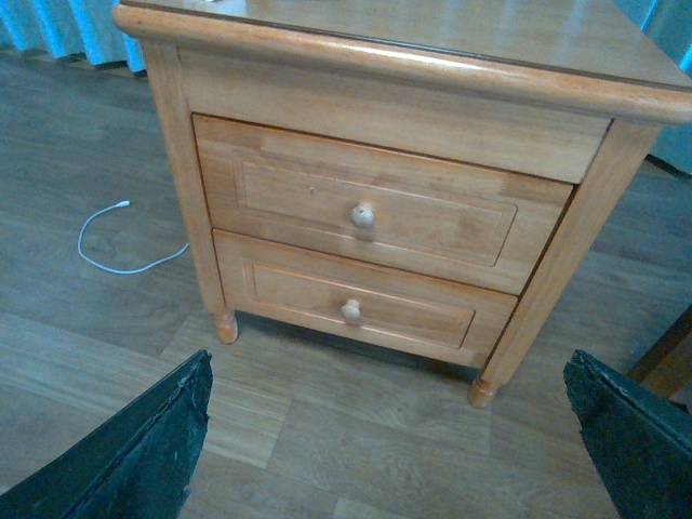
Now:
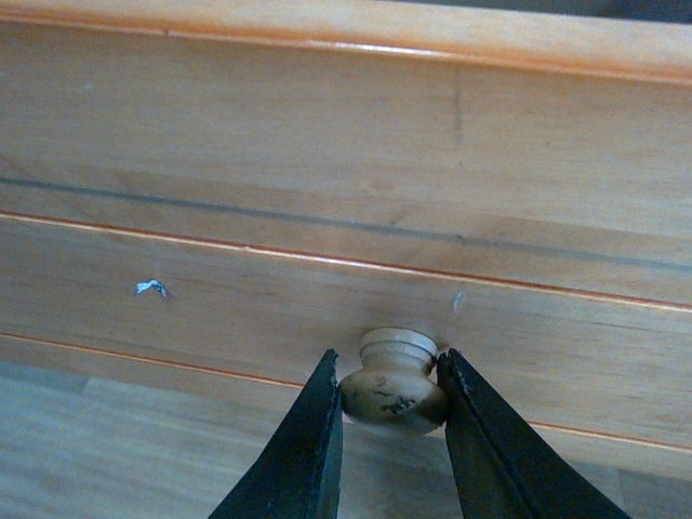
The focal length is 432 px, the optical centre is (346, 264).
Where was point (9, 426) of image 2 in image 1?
[112, 370]
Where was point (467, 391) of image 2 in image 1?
on the gripper
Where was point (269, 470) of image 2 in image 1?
on the gripper
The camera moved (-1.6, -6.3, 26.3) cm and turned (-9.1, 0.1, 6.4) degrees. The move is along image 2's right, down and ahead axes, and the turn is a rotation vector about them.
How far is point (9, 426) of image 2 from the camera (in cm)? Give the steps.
In image 1: (112, 370)
Lens distortion: small
Without the rotation = (112, 370) rotated by (9.1, -0.1, -6.4) degrees = (127, 324)
Parallax in x = 127 - 9 = 118 px
Pixels from centre = 127 - 346 = -219 px
Depth = (focal length * move right - pixels from centre * move ahead) / parallax = (432 * (-1.6) - (-219) * 26.3) / 118 = (-691.2 - (-5759.7)) / 118 = 5068.5 / 118 = 43.0 cm
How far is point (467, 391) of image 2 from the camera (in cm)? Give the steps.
In image 1: it moves with the camera, so can't triangulate
Estimated depth: about 7.9 cm
